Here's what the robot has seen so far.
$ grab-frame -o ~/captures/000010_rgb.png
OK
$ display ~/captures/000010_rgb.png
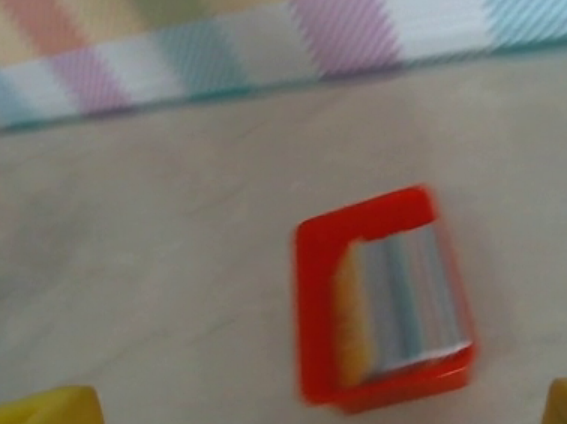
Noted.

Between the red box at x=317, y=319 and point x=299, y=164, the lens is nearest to the red box at x=317, y=319.
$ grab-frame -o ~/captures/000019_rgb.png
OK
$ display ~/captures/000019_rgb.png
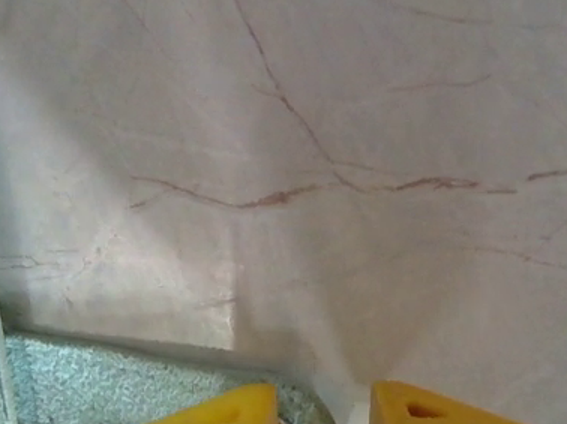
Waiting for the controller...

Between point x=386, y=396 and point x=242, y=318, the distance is 3 centimeters.
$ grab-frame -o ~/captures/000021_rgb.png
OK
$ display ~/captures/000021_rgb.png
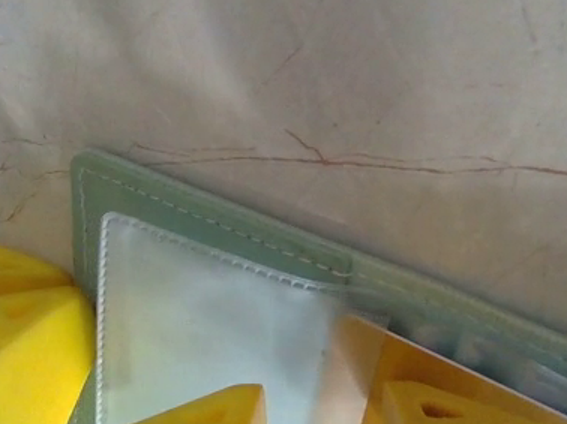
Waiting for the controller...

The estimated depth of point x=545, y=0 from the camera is 7 centimeters.
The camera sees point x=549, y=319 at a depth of 8 centimeters.
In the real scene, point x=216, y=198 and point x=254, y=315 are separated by 2 centimeters, point to point.
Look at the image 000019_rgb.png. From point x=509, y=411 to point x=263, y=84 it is 6 centimeters.
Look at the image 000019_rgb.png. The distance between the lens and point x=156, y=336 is 10 centimeters.
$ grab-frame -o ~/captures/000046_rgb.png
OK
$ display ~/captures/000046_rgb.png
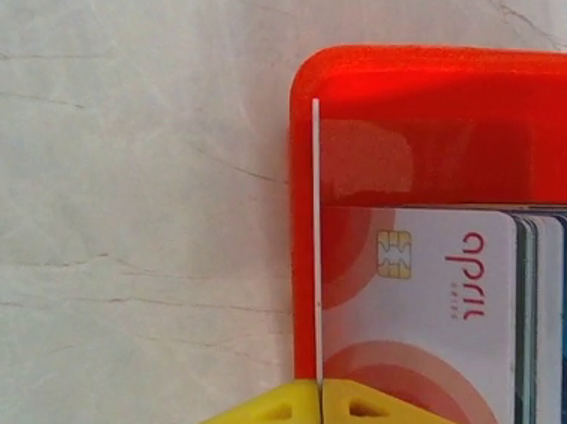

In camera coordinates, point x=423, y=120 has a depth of 15 centimeters.
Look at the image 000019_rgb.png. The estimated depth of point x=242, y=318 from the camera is 10 centimeters.
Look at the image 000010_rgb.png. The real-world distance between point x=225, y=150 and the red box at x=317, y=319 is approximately 25 centimeters.
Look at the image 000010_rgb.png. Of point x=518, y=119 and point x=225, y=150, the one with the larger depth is point x=225, y=150.
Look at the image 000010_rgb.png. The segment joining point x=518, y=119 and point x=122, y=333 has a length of 34 centimeters.
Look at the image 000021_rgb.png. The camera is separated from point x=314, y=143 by 9 centimeters.
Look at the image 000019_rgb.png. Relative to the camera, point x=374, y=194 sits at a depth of 8 centimeters.
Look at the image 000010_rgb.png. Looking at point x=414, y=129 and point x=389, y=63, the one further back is point x=389, y=63.
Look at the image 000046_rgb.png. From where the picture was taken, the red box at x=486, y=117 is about 16 centimeters away.
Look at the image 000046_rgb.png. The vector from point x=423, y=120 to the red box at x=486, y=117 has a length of 2 centimeters.
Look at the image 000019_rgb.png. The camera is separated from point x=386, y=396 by 8 centimeters.
